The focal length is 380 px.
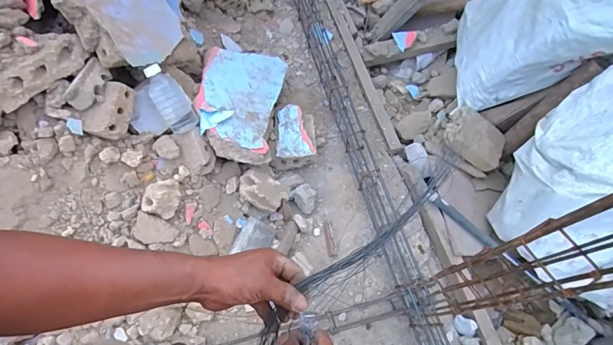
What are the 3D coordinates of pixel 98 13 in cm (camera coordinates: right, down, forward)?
(-56.2, -42.9, 103.2)

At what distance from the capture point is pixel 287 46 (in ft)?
5.93

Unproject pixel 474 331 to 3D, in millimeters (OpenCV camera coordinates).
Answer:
(547, 520, 1247)

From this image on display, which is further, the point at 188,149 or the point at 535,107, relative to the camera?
the point at 535,107

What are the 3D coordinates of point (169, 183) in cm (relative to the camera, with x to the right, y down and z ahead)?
(-43.4, 3.4, 120.6)

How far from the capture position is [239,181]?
1.37m

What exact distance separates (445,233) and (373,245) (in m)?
0.26

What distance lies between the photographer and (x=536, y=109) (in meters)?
1.43

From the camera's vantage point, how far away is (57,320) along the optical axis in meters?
0.38

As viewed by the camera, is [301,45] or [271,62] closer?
[271,62]

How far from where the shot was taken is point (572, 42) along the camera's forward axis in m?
1.19

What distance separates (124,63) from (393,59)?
4.006 feet

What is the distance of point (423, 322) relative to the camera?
121.0 centimetres

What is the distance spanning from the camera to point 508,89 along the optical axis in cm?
143.8

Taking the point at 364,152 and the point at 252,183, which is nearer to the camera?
the point at 252,183

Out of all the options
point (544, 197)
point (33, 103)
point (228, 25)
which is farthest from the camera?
point (228, 25)

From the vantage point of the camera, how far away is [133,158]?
1.16m

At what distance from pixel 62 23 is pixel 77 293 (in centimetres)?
108.4

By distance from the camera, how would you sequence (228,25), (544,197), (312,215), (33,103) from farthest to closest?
(228,25), (312,215), (544,197), (33,103)

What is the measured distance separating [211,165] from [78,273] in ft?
3.11

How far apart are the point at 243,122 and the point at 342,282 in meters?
0.66

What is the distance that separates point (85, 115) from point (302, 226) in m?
0.77

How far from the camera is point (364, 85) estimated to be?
1.72 meters
